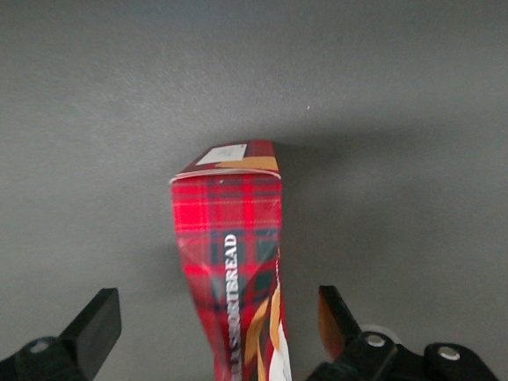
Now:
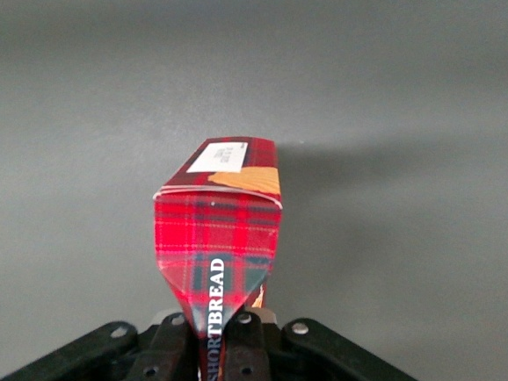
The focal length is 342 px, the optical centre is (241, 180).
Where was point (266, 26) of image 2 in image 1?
out of view
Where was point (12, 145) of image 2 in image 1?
out of view
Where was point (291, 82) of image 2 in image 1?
[295, 31]
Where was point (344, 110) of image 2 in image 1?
[367, 64]
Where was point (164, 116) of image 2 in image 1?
[129, 89]
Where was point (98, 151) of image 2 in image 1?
[46, 142]
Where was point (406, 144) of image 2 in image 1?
[451, 104]
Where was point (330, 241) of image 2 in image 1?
[357, 238]
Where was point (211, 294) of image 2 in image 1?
moved
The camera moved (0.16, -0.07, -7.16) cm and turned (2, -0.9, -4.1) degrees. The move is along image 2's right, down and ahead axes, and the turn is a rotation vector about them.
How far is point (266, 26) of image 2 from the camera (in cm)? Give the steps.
In image 1: out of view, so can't triangulate
Depth ~ 28.3 cm
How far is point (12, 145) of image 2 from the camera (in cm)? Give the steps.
In image 1: out of view, so can't triangulate
Depth ~ 30.4 cm
